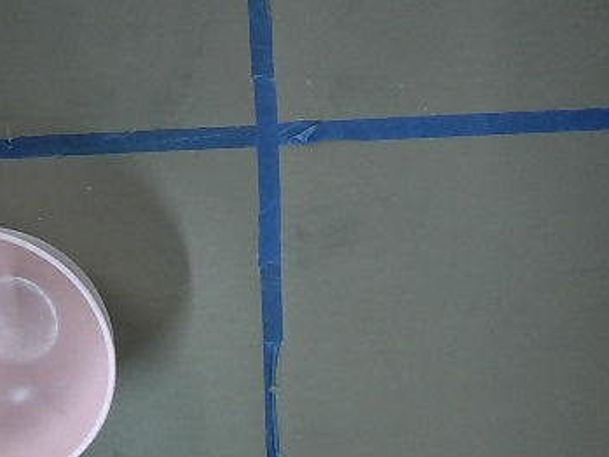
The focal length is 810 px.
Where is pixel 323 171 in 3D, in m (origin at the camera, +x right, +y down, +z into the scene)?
(0.009, -0.026, 0.375)

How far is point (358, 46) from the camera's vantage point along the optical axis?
36.3cm

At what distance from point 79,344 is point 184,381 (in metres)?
0.055

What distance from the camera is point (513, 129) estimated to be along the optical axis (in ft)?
1.232

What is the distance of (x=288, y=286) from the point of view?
38.8 centimetres

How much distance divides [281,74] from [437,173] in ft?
0.277

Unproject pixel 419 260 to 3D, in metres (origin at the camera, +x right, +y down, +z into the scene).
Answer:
(0.054, 0.015, 0.387)

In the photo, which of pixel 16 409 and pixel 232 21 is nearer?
pixel 232 21

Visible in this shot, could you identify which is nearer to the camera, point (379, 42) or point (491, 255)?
point (379, 42)

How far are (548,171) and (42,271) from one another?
0.792ft

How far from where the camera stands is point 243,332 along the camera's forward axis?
15.44 inches

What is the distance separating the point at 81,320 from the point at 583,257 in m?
0.241

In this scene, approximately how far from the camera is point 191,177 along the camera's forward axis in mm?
373

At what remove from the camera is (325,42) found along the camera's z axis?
0.362m

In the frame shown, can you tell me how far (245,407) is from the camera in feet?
1.319

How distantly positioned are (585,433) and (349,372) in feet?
0.405

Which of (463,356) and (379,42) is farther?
(463,356)

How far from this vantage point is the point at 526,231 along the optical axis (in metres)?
0.387

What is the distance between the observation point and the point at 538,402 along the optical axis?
0.408m

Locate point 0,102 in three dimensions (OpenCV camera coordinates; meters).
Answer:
(-0.137, -0.057, 0.360)

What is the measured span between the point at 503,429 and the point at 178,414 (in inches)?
6.41
